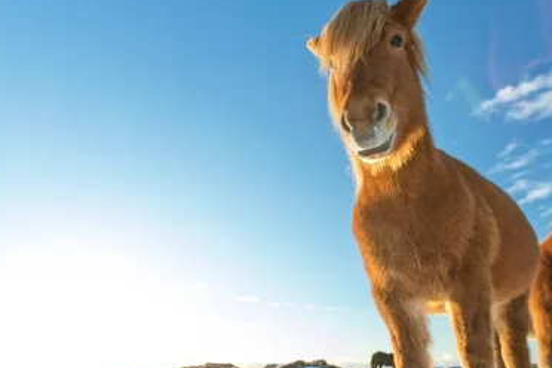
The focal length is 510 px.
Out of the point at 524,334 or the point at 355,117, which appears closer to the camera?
the point at 355,117

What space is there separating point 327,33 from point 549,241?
5.22 m

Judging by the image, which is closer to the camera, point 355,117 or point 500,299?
point 355,117

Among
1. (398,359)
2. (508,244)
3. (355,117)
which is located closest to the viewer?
(355,117)

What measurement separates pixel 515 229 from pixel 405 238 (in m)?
1.95

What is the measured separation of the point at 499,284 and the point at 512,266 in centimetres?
33

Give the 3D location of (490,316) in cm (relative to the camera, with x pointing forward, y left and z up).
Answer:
(319, -133, -83)

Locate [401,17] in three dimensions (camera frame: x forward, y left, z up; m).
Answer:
(3.72, -0.88, 1.16)

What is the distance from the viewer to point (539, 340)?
6.43 meters

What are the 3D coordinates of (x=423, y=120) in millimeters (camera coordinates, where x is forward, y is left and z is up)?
(3521, -989, 418)

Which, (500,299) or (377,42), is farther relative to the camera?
(500,299)

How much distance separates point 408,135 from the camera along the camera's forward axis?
10.9 feet

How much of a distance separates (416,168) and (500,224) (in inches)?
56.0

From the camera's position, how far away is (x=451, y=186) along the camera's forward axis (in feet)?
11.3

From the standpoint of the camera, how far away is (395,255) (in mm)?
3257

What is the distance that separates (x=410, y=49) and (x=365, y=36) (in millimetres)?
573

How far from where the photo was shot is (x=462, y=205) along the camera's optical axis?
3.38 meters

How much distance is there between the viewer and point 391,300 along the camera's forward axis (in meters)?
3.35

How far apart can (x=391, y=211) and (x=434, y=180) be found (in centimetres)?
36

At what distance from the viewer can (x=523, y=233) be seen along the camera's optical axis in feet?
15.8

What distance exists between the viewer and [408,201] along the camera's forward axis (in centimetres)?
329

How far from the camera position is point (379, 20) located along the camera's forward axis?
3.44m

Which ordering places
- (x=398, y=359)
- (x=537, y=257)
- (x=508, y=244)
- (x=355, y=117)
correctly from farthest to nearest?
(x=537, y=257), (x=508, y=244), (x=398, y=359), (x=355, y=117)
